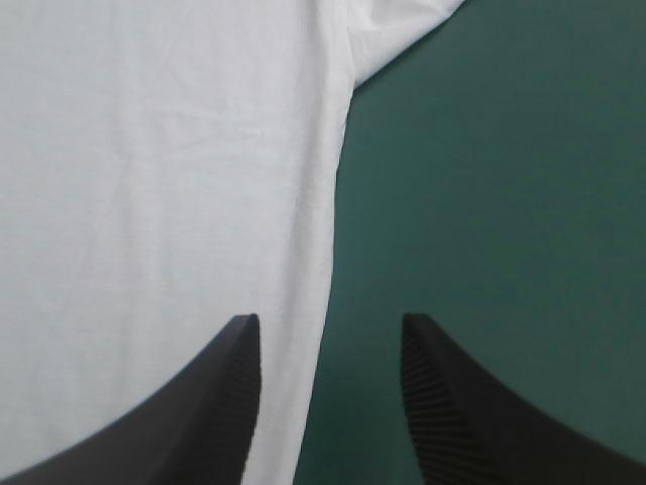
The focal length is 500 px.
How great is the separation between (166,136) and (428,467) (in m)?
0.30

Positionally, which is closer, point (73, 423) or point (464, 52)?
point (73, 423)

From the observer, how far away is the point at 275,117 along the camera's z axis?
36.0cm

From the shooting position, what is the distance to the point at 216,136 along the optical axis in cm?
35.2

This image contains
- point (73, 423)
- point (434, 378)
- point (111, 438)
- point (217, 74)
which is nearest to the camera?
point (111, 438)

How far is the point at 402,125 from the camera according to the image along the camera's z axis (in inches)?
14.15

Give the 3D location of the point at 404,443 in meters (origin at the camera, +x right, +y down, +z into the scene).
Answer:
(0.047, 0.127, 0.285)

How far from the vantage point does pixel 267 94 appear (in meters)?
0.37

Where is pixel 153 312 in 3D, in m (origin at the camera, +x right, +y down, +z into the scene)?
(-0.102, 0.057, 0.304)

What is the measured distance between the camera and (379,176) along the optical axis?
34.5cm

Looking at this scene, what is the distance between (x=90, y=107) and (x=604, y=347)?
37.4cm

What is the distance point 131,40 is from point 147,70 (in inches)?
1.20

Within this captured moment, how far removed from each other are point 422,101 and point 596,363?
20.6cm

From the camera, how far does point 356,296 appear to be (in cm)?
31.5

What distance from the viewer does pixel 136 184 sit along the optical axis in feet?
1.10

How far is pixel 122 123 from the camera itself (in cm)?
35.3

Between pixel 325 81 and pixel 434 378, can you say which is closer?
pixel 434 378

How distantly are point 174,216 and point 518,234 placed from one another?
0.744 feet

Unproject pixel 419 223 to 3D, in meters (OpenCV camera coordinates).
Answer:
(0.065, 0.003, 0.332)

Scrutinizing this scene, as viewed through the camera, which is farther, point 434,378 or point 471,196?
point 471,196

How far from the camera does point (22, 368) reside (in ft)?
0.96

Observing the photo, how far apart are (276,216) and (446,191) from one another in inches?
4.62

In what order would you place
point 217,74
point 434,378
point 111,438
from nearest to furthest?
1. point 111,438
2. point 434,378
3. point 217,74
